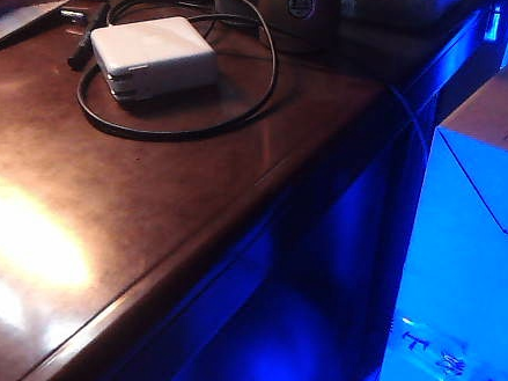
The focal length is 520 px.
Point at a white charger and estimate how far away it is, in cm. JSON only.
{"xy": [148, 59], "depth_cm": 38.2}
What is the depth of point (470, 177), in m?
0.317
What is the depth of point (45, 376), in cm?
21.2
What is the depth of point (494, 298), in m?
0.348
